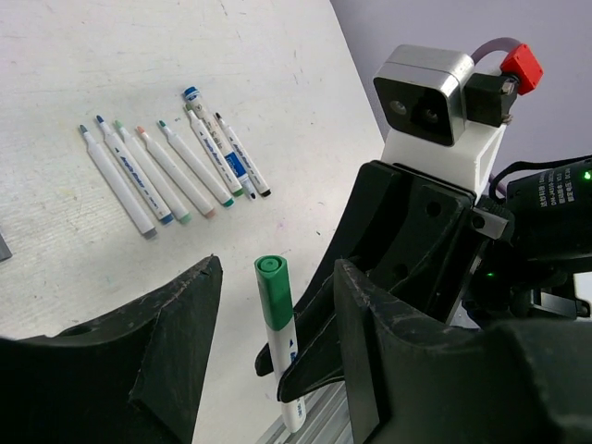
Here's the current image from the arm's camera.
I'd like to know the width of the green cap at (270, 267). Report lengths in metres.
0.011 metres.
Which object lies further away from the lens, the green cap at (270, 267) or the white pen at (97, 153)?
The white pen.
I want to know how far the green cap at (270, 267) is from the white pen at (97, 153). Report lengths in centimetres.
25.0 centimetres.
